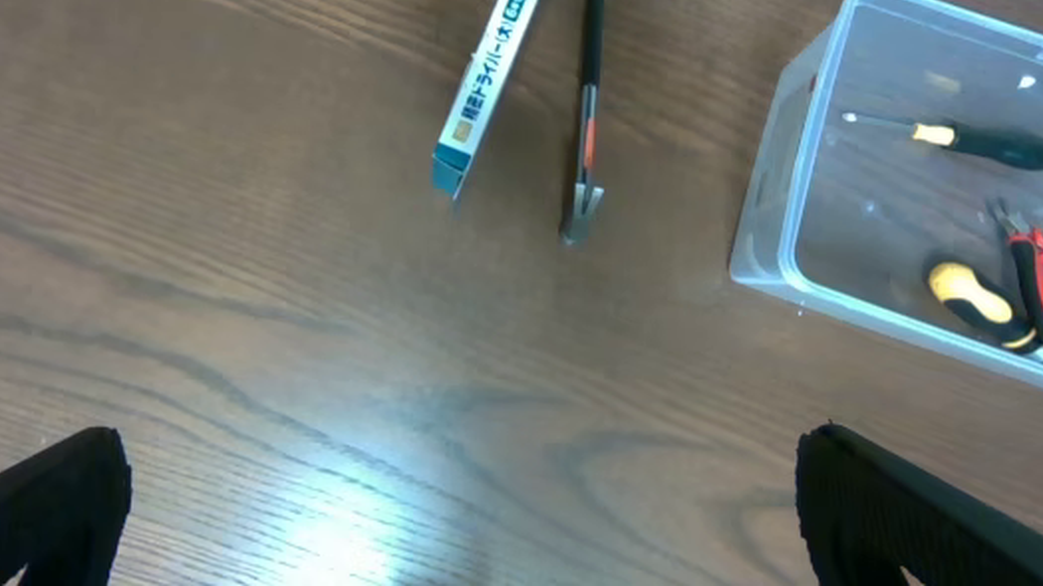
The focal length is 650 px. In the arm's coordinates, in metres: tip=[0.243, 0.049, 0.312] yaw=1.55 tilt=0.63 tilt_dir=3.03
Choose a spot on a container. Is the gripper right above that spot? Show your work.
Container: pixel (867, 201)
Spot straight below the gripper: (445, 368)
Gap right in the image ≈ 0.290 m
Gap up in the image ≈ 0.113 m
Image right, in the arm's axes = (cos(yaw), sin(yaw)) = (cos(1.55), sin(1.55)) = (0.021, 1.000)
Image up, in the arm's axes = (-sin(yaw), cos(yaw)) = (-1.000, 0.021)
Move = gap right × image right + gap up × image up = 0.290 × (0.021, 1.000) + 0.113 × (-1.000, 0.021) = (-0.107, 0.292) m
Target = tip + move = (0.243, 0.049) + (-0.107, 0.292) = (0.136, 0.341) m
Length of the move = √((-0.107)² + 0.292²) = 0.311 m
Lined up (within 0.02 m)? 0.311 ≥ 0.02, so no
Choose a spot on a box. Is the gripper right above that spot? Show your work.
Box: pixel (487, 70)
Spot straight below the gripper: (445, 368)
Gap right in the image ≈ 0.020 m
Gap up in the image ≈ 0.167 m
Image right, in the arm's axes = (cos(yaw), sin(yaw)) = (cos(1.55), sin(1.55)) = (0.021, 1.000)
Image up, in the arm's axes = (-sin(yaw), cos(yaw)) = (-1.000, 0.021)
Move = gap right × image right + gap up × image up = 0.020 × (0.021, 1.000) + 0.167 × (-1.000, 0.021) = (-0.167, 0.024) m
Target = tip + move = (0.243, 0.049) + (-0.167, 0.024) = (0.076, 0.073) m
Length of the move = √((-0.167)² + 0.024²) = 0.169 m
Lined up (within 0.02 m)? 0.169 ≥ 0.02, so no
